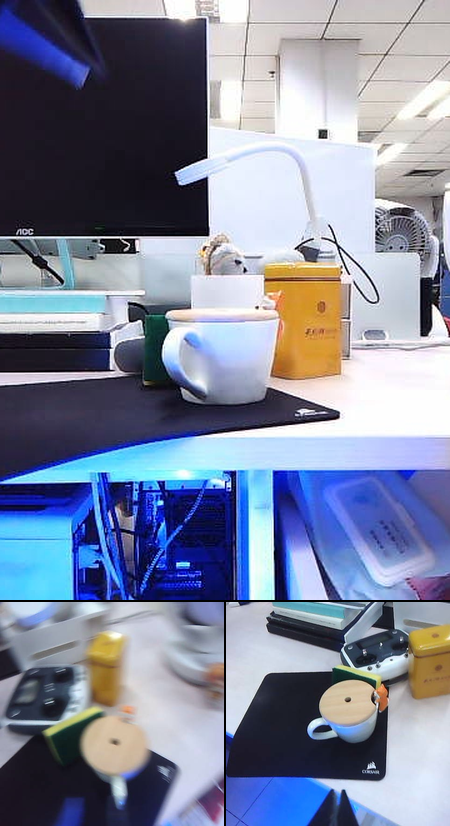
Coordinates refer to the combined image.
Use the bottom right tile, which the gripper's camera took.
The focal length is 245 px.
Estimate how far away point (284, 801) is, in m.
1.189
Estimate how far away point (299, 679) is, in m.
0.610
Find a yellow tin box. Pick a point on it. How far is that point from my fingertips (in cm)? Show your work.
Where the fingertips would meet: pixel (336, 791), depth ≈ 9.6 cm
Yellow tin box: pixel (434, 661), depth ≈ 44.2 cm
Ahead = object depth - fingertip depth = 44.2 - 9.6 = 34.6 cm
Right of the fingertips ≈ 14.2 cm
Down from the fingertips ≈ -9.8 cm
Distance = √(ahead² + right² + down²) = √(34.6² + 14.2² + (-9.8)²) = 38.7 cm
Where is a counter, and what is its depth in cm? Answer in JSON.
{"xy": [443, 729], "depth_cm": 46.2}
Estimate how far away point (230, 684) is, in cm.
63.8
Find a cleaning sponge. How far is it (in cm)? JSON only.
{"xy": [357, 677], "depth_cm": 48.4}
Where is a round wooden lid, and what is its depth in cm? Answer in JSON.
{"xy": [347, 702], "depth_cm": 42.7}
